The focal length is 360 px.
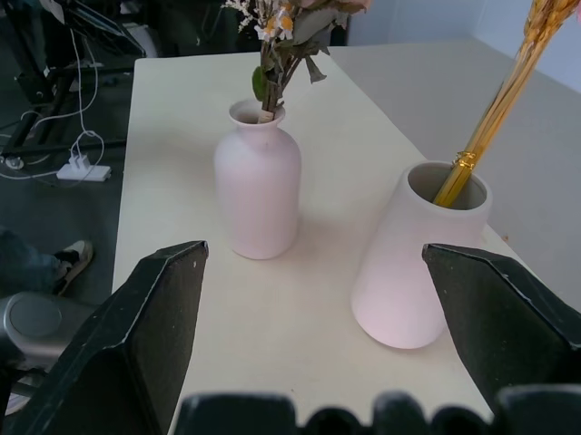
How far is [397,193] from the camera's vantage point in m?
0.224

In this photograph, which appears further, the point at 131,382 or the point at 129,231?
the point at 129,231

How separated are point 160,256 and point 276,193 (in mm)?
220

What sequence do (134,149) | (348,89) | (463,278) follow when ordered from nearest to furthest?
(463,278), (134,149), (348,89)

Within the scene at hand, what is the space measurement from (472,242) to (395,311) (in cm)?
7.6

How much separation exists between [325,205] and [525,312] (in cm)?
34.7

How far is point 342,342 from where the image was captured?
29.0 centimetres

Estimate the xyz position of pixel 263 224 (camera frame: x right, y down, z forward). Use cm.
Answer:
(-2.0, 0.6, 31.5)

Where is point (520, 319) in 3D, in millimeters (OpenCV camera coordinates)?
(44, 19, 66)

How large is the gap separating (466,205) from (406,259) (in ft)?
0.181

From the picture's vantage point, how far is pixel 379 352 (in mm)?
284

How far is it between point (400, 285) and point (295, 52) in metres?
0.176

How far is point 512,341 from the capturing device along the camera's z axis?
6.8cm

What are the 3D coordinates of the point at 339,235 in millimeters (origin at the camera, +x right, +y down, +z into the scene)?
(56, 18, 378)

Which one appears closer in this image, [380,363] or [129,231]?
[380,363]

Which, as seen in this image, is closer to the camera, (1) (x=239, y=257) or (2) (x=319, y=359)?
(2) (x=319, y=359)

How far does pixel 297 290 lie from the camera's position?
32.7 cm

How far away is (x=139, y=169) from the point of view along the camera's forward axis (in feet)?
1.479

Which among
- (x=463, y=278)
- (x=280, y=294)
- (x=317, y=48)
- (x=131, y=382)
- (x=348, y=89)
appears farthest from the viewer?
(x=348, y=89)

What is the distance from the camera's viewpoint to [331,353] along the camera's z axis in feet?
0.927

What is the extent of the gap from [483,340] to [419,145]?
0.480 metres

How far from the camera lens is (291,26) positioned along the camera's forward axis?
223 mm

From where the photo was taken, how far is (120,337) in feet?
0.189
